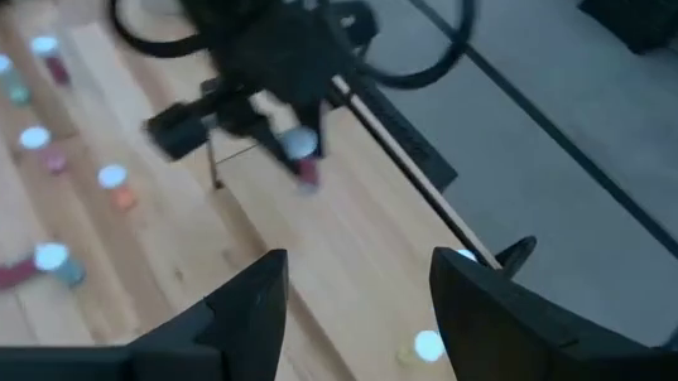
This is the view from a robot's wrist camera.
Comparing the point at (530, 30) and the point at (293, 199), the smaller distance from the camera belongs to the point at (293, 199).
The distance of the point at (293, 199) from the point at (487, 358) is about 40.8 cm.
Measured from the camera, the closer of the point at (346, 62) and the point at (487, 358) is the point at (487, 358).
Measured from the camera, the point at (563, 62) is 219.2 cm away.
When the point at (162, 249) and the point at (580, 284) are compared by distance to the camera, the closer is the point at (162, 249).
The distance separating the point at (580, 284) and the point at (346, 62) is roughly 161.8 cm.
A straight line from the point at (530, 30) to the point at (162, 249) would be 239.0 cm long.
